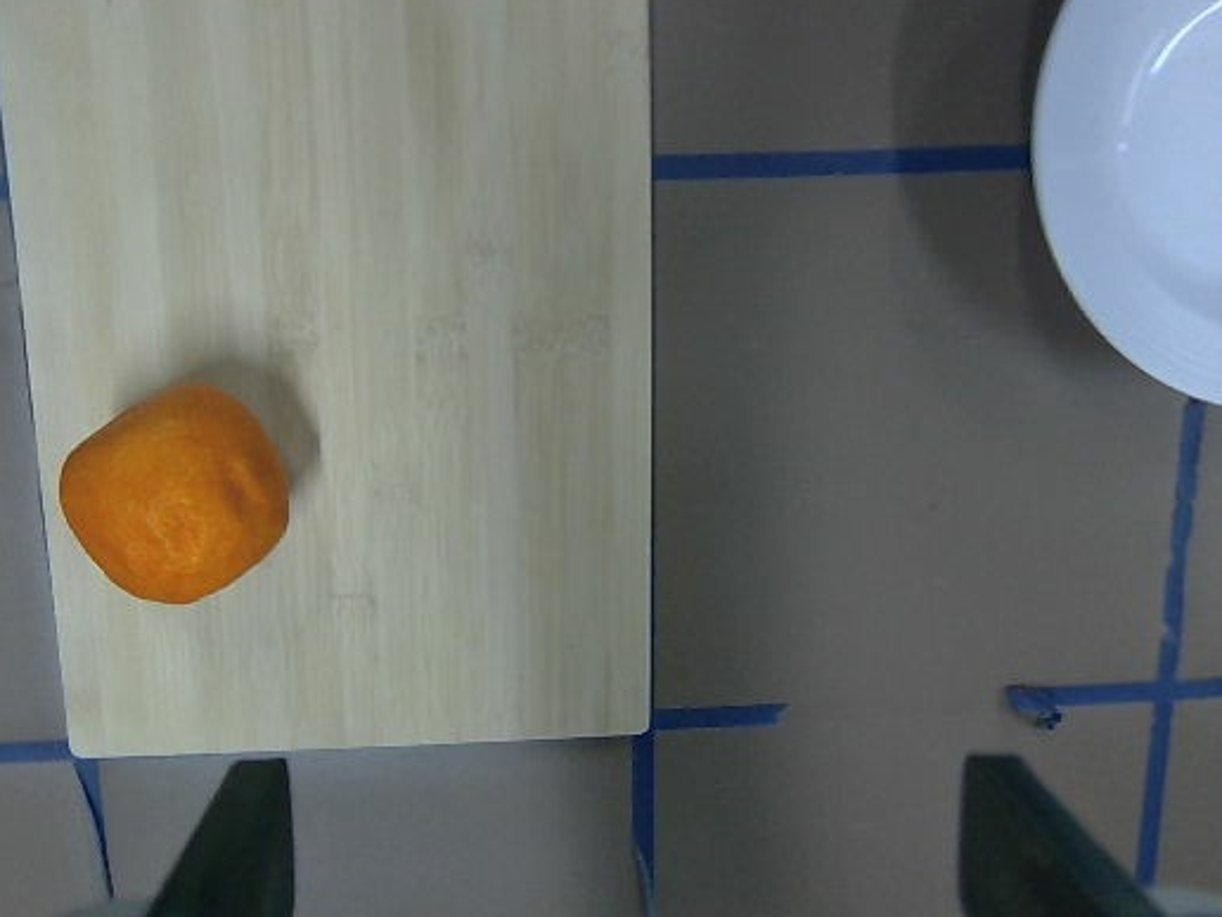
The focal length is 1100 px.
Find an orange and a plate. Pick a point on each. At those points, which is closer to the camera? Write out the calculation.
Orange: at (176, 491), depth ~ 33.6 cm
Plate: at (1159, 91), depth ~ 38.6 cm
Comparison: 33.6 < 38.6
Closer: orange
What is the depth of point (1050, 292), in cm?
40.4
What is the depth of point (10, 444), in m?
0.41
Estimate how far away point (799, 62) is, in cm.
37.6
